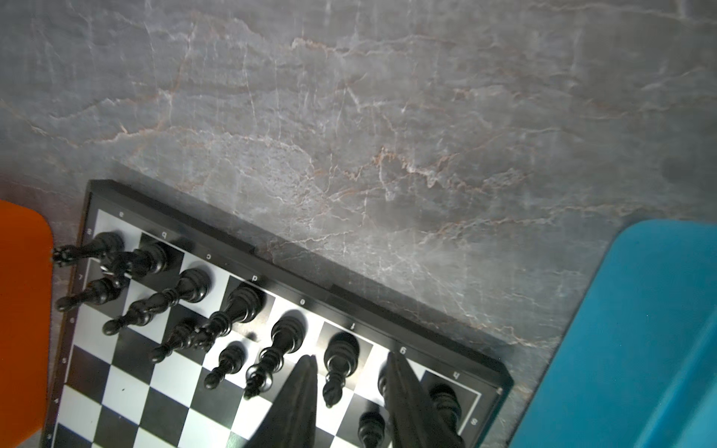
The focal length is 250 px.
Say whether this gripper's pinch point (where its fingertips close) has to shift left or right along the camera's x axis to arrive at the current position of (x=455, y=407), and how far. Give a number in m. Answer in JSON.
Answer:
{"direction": "right", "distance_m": 0.058}

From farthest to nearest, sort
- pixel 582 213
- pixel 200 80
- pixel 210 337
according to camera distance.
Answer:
pixel 200 80 > pixel 582 213 > pixel 210 337

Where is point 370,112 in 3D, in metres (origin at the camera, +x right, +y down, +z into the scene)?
(0.012, -0.060, 0.146)

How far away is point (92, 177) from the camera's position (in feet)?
0.58

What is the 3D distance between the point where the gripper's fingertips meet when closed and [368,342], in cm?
5.4

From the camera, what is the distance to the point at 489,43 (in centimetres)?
13.4

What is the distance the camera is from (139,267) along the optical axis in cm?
14.2

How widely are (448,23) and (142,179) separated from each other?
212 mm

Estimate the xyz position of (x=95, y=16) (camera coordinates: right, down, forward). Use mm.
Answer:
(-166, -126, 163)

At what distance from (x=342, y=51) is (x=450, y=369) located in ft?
0.59

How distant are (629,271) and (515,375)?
0.08 m

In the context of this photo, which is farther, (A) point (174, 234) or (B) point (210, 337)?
(A) point (174, 234)

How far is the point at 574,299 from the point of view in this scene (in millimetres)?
143

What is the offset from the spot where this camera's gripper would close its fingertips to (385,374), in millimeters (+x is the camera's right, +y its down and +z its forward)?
(21, 30, 47)

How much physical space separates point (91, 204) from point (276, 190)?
0.390 ft

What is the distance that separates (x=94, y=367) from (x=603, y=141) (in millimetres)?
344

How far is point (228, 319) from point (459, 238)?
133mm

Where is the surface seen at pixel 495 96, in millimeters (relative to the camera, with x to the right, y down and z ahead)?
(79, -64, 136)

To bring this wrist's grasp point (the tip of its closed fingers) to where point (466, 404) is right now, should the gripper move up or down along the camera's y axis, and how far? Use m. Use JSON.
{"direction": "down", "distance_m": 0.046}

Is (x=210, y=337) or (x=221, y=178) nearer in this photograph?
(x=210, y=337)

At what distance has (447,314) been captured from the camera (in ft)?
0.51

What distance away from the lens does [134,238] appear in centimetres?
15.9

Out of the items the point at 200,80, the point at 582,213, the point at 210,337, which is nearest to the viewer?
the point at 210,337

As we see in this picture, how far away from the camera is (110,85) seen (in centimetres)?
16.7

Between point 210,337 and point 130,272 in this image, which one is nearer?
point 210,337

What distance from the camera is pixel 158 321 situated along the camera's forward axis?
0.16m

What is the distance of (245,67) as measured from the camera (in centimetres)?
15.3
